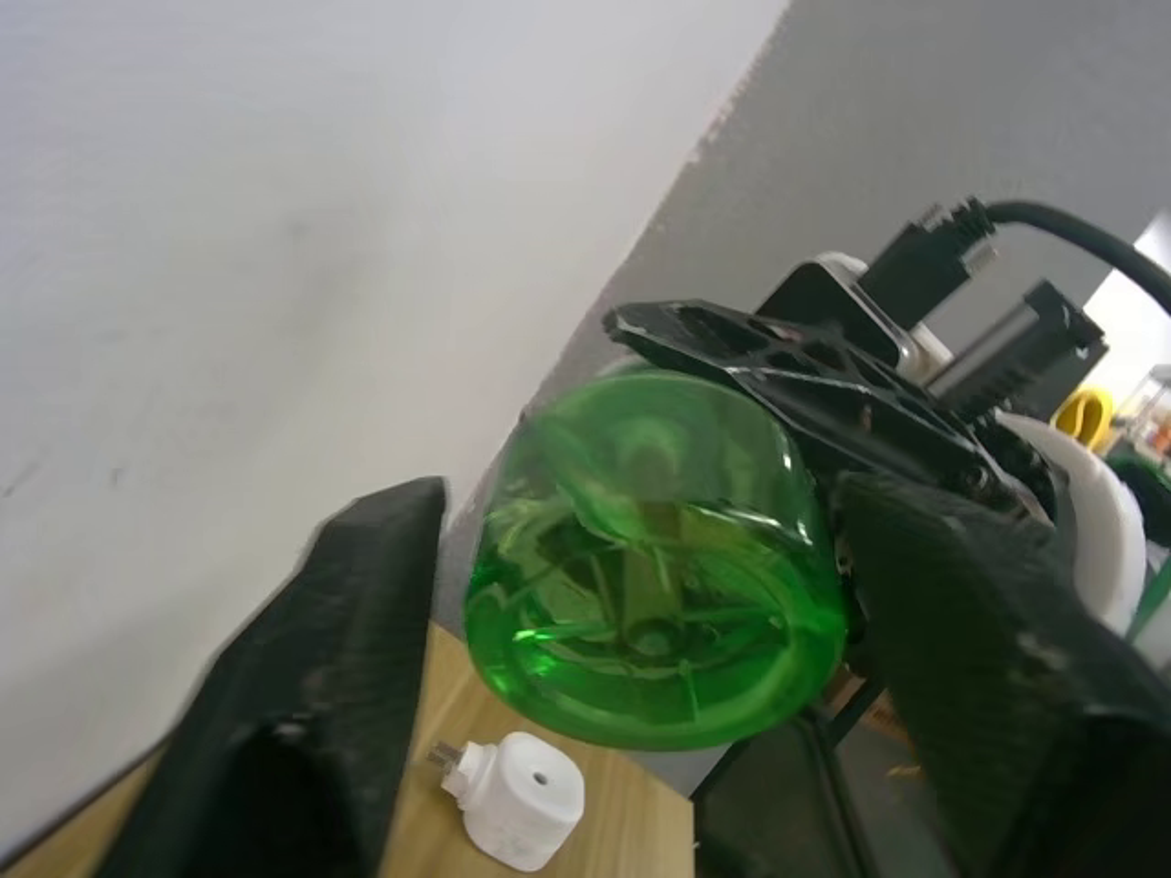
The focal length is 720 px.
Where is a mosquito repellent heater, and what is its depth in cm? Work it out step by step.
Pixel: (522, 798)
Endpoints: (463, 820), (571, 764)
Apparent span = √((571 − 463)² + (820 − 764)²) = 122 px
Actual span ≈ 6.6 cm
Depth = focal length × actual span / apparent span = 720 × 6.6 / 122 = 39.0 cm
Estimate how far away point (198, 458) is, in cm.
22.0
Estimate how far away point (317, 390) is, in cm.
26.5
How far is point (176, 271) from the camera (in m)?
0.169
